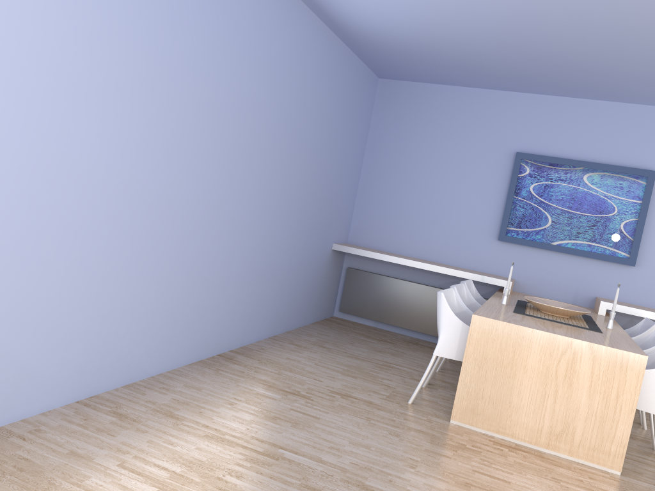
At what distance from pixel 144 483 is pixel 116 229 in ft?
4.19

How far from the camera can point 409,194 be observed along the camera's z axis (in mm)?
6123

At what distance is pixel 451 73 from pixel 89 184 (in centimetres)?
388

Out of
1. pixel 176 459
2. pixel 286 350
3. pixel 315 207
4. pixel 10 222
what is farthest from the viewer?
pixel 315 207

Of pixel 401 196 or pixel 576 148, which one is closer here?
pixel 576 148

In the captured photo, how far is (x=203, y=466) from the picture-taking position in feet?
8.18

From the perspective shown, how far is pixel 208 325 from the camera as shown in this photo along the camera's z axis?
3969mm

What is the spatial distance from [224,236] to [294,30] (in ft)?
5.42

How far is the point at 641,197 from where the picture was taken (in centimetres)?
526

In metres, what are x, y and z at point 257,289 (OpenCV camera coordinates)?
(-0.56, 0.36, 4.55)

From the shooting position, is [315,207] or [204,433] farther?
[315,207]

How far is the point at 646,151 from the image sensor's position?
5311 mm

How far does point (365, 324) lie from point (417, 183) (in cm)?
165

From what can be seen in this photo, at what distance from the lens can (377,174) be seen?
6252mm

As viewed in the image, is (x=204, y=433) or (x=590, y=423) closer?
(x=204, y=433)

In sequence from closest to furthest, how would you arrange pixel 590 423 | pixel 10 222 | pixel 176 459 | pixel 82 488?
pixel 82 488 < pixel 10 222 < pixel 176 459 < pixel 590 423

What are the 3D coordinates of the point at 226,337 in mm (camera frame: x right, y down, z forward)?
(-753, 686, 4238)

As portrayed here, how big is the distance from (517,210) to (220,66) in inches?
135

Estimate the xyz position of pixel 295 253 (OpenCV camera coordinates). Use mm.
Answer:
(-285, 72, 5105)

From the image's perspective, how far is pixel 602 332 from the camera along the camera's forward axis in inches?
152

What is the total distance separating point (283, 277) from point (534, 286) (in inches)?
101

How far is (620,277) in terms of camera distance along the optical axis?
212 inches

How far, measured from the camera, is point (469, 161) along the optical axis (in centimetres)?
590
